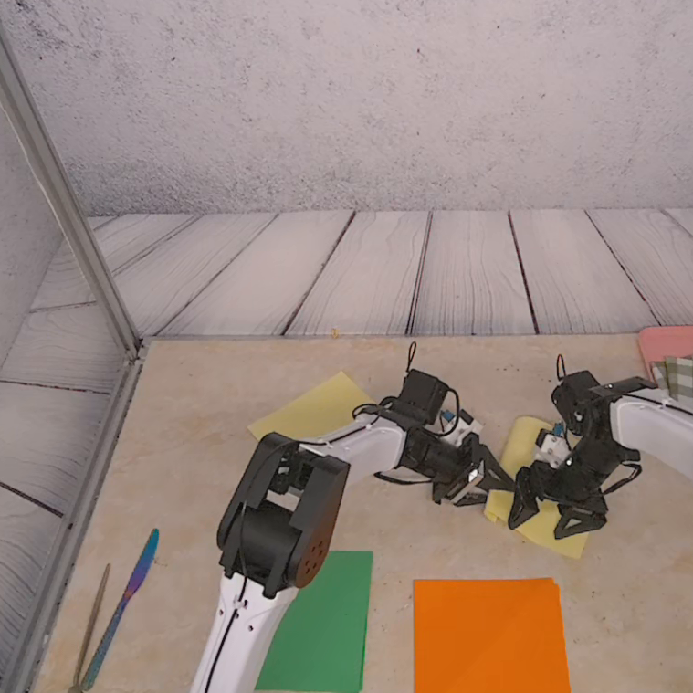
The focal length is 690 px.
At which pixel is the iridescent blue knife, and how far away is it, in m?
(141, 571), 0.951 m
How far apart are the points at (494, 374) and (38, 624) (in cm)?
77.7
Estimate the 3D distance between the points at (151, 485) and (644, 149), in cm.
89.1
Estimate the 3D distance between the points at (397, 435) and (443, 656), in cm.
29.5
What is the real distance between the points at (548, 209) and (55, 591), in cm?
91.1
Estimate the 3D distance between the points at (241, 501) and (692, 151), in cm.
80.5
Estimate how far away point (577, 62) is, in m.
0.911
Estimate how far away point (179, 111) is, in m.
0.960
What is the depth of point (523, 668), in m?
0.867
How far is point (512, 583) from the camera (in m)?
0.940
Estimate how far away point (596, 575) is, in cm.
94.4
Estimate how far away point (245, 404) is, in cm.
114.8
